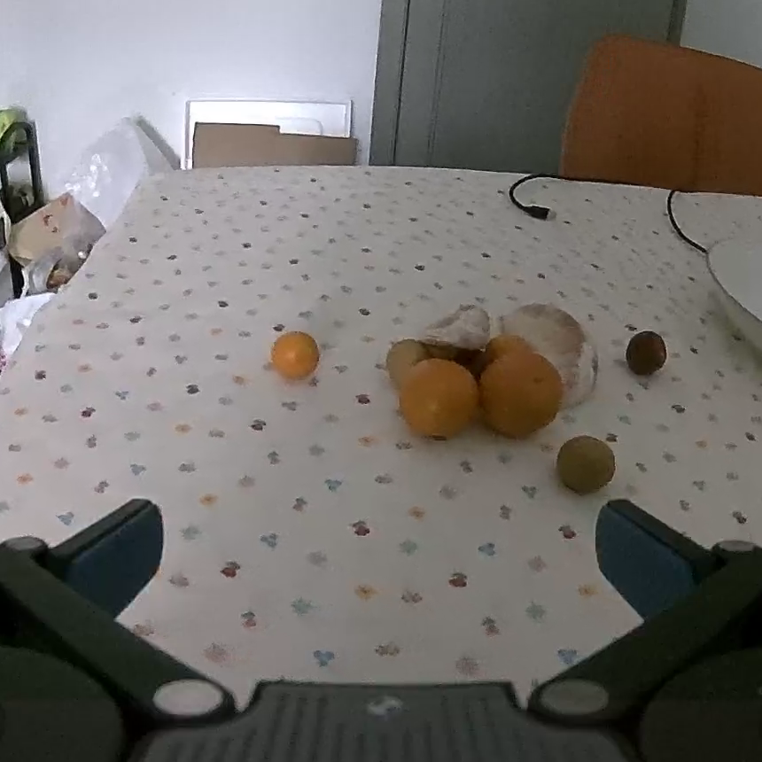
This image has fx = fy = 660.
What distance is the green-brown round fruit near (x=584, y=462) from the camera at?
about 11.2 inches

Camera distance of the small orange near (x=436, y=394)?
about 11.9 inches

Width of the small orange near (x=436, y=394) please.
about 1.4 inches

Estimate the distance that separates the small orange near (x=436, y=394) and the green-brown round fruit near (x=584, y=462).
about 2.9 inches

